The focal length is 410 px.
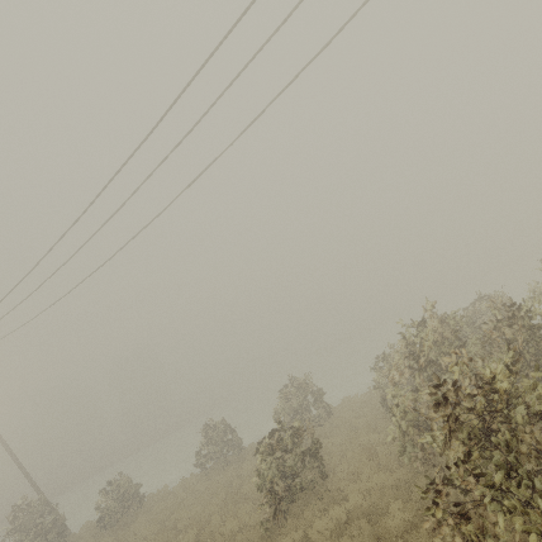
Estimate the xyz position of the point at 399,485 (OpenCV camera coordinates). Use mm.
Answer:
(3287, 5370, 10398)

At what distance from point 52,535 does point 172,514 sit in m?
6.88

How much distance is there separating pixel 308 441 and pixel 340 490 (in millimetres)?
5725

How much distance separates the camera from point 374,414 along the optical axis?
1767 centimetres

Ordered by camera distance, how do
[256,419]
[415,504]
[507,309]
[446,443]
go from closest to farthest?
1. [446,443]
2. [507,309]
3. [415,504]
4. [256,419]

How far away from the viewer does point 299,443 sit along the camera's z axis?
42.3 feet

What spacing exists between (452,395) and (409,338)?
215 inches

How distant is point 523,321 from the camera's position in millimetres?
8733

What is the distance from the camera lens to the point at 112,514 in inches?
806

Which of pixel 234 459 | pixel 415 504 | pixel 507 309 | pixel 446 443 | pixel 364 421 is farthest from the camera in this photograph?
pixel 234 459

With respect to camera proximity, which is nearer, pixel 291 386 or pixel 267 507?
pixel 267 507

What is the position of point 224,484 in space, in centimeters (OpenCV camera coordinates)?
(-188, 921, 1866)

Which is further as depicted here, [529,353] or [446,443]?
[529,353]

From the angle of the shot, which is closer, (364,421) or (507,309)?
(507,309)
